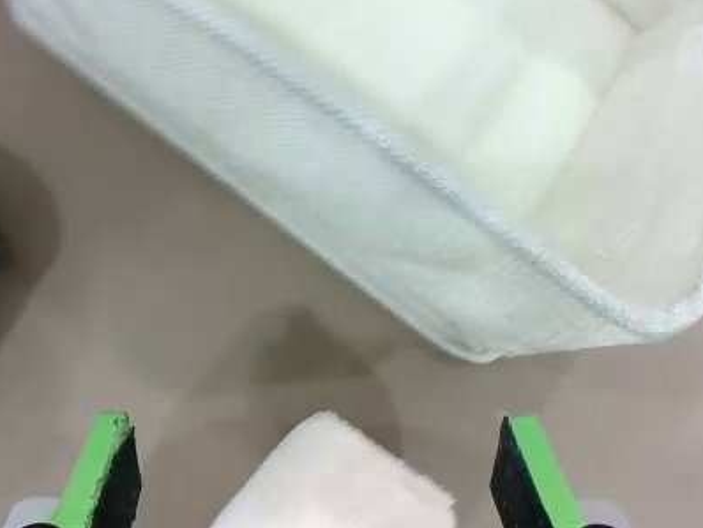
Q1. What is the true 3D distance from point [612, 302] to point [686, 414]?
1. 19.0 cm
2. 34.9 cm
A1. 1.

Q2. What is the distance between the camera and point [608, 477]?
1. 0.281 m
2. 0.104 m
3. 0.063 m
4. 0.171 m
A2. 1.

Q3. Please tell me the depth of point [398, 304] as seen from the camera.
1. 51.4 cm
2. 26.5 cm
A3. 2.

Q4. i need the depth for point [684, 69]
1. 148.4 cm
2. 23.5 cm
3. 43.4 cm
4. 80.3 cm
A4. 2.

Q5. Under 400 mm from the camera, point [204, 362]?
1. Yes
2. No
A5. 1.

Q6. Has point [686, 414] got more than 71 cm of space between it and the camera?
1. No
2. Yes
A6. 1.

